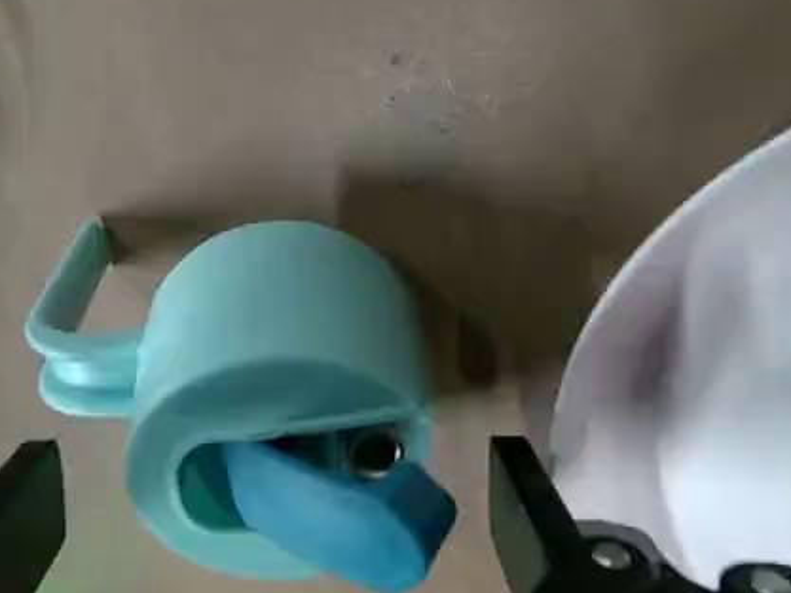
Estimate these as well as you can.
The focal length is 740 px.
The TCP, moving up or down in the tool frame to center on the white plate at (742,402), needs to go 2 cm up.
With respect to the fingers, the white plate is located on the right.
